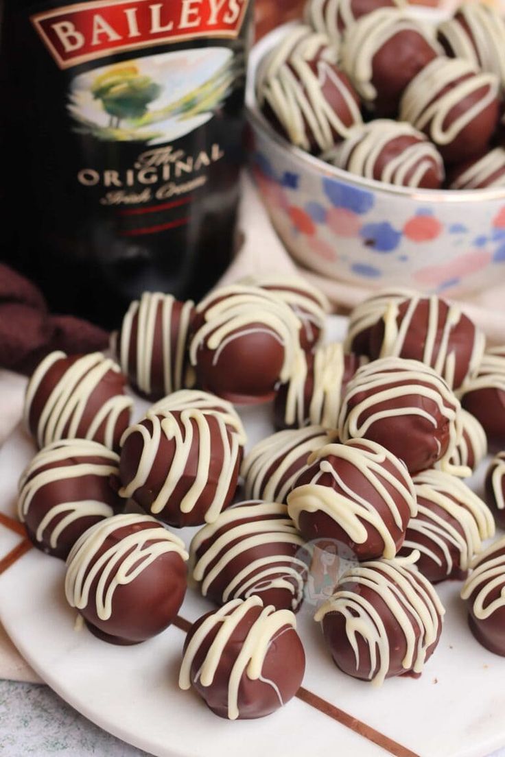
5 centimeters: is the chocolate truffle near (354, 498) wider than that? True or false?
false
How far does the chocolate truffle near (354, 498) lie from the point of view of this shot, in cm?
34.6 centimeters
